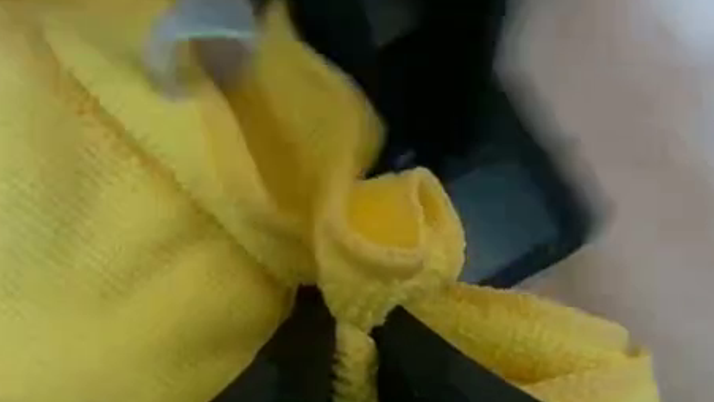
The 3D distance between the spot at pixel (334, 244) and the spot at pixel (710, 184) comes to 11.7 cm.
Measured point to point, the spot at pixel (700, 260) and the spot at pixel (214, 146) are 12.8 cm apart.
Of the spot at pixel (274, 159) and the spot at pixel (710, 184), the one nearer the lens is the spot at pixel (274, 159).
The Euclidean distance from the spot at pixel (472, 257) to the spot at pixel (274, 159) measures 5.6 cm.
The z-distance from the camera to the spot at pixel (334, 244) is 9.1 cm.
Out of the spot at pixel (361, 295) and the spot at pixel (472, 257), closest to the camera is the spot at pixel (361, 295).
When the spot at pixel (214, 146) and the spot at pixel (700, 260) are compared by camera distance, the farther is the spot at pixel (700, 260).
